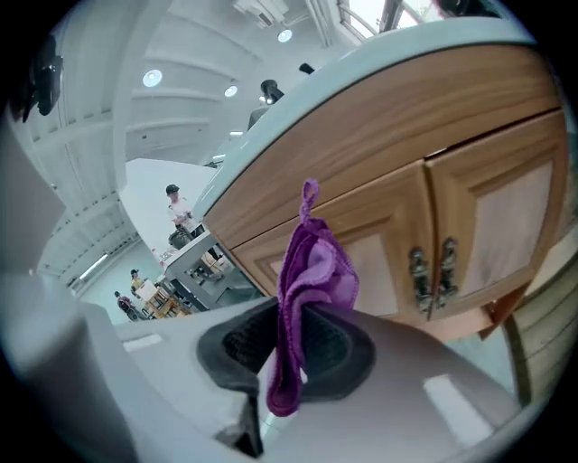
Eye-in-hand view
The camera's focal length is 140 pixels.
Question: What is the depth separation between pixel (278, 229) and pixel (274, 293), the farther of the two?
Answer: Around 10.0 cm

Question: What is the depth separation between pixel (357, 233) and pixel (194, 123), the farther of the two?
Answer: Around 496.6 cm

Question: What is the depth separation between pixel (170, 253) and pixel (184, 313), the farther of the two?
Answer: Around 58.9 cm

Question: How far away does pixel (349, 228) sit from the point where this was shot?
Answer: Around 13.8 cm

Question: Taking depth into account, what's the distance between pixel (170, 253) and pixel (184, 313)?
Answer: Around 130.5 cm

